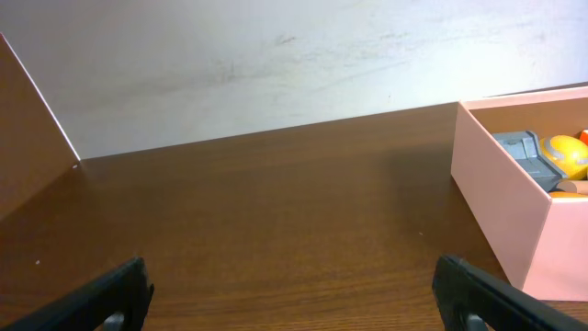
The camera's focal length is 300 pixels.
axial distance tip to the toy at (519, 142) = 21.0 centimeters
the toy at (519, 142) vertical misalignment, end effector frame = Down 3.9 centimeters
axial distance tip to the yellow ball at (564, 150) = 21.5 centimeters
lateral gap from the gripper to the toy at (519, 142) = Right 22.8 centimeters
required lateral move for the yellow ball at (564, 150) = Right
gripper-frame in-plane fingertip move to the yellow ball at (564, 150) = Right 28.2 centimeters / down 4.9 centimeters
